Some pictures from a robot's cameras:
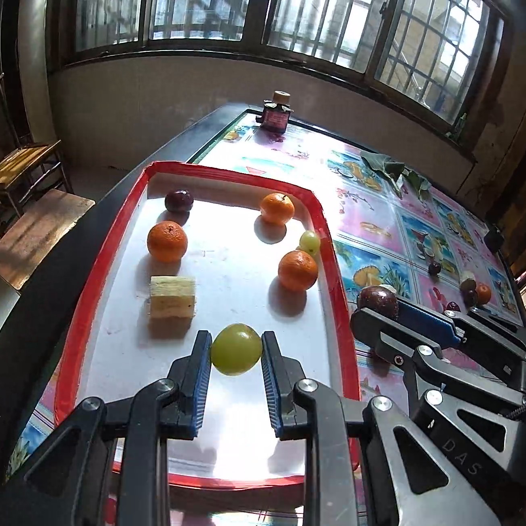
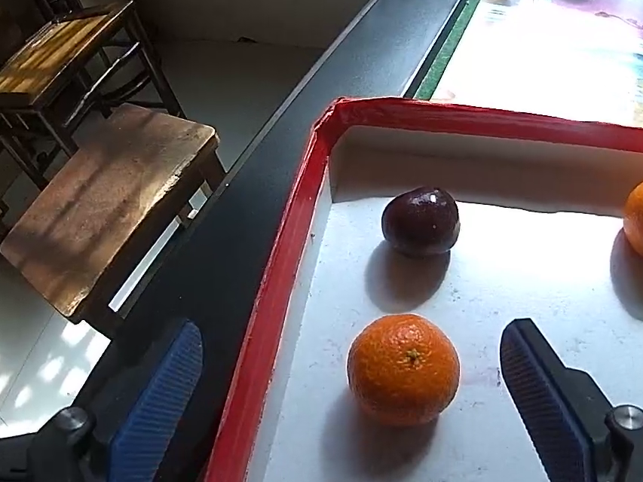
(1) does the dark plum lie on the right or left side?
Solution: right
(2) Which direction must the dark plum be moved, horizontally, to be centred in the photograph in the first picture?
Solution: right
